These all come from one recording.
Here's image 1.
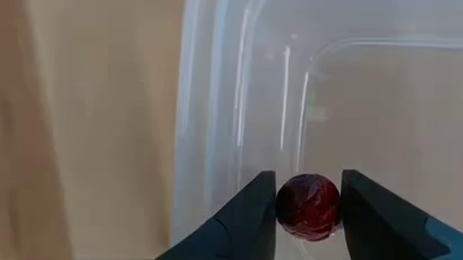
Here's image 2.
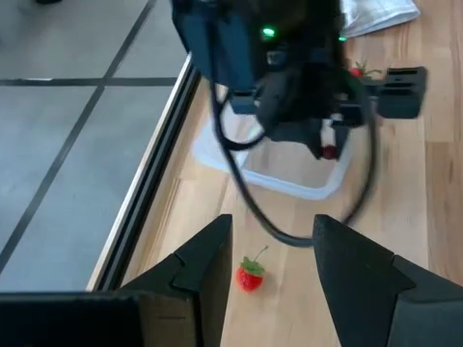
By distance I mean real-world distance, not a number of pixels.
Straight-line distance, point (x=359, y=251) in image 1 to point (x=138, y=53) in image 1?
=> 0.097 metres
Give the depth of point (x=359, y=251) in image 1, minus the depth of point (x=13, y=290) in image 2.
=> -1.393 metres
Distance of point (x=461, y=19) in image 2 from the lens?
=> 0.412 metres
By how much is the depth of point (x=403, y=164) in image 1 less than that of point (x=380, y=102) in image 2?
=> 0.127 metres
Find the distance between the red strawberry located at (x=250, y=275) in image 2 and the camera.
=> 0.313 metres
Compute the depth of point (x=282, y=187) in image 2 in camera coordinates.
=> 0.366 metres
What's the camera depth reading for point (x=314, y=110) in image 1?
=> 0.119 metres
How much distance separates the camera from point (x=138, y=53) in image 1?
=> 0.133 metres
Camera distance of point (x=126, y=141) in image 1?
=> 0.138 metres
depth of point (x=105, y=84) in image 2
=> 2.092 metres
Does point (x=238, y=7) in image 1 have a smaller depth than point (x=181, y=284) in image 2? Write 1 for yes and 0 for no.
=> 0
